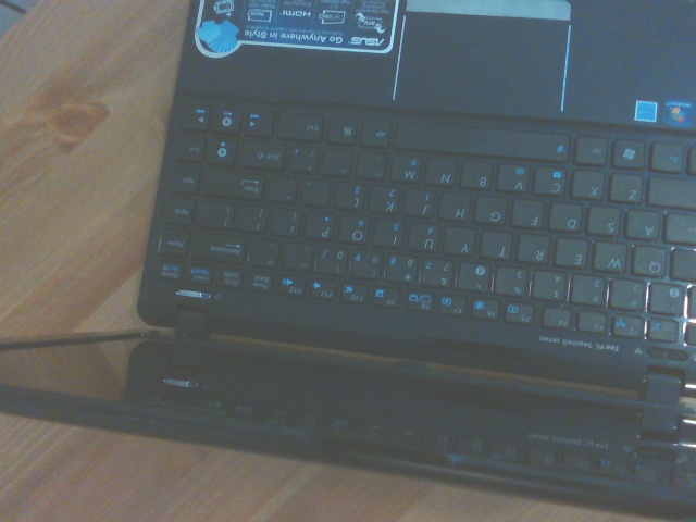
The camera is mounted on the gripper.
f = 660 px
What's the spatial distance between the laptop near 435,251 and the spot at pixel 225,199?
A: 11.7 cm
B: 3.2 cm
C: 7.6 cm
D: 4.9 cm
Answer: A: 11.7 cm
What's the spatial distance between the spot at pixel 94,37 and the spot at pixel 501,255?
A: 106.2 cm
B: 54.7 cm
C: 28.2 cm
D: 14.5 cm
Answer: C: 28.2 cm
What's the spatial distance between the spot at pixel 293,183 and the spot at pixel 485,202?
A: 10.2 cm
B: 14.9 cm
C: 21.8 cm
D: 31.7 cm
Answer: A: 10.2 cm
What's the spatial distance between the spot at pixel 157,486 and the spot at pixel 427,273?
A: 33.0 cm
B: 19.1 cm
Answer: B: 19.1 cm
